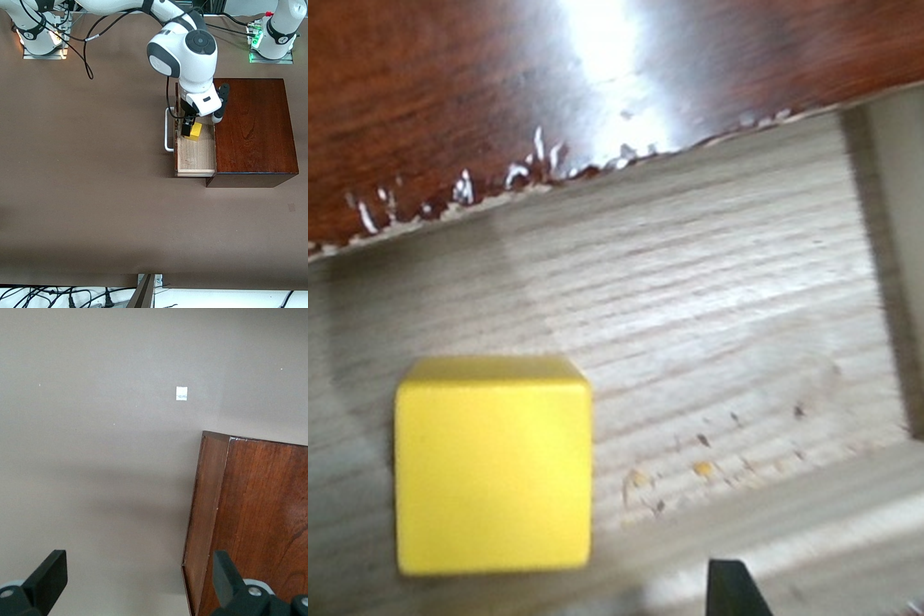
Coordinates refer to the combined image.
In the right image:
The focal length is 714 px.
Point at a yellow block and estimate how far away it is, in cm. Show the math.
Pixel: (494, 466)
Opposite edges: (393, 466), (591, 466)
Apparent size = 591 - 393 = 198 px
Actual size ~ 5.1 cm
Depth = focal length * actual size / apparent size = 714 * 5.1 / 198 = 18.4 cm
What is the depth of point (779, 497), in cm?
22.8
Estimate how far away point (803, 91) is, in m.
0.142
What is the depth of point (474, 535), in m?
0.182
